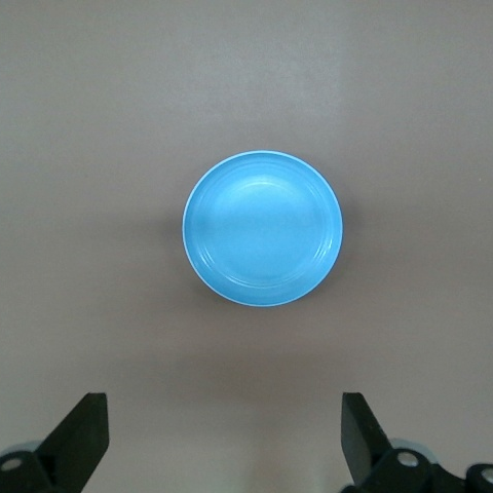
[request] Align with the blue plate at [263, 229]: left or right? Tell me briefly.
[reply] Right, judging by the image.
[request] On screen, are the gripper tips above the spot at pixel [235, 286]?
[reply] No.
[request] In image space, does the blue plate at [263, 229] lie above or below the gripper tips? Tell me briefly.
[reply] In the photo, the blue plate at [263, 229] is above the gripper tips.
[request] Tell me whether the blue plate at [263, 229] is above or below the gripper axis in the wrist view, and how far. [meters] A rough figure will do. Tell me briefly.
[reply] Estimate: 0.06 m up.
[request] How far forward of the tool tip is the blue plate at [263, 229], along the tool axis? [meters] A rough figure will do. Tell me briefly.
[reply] Looks like 0.35 m.
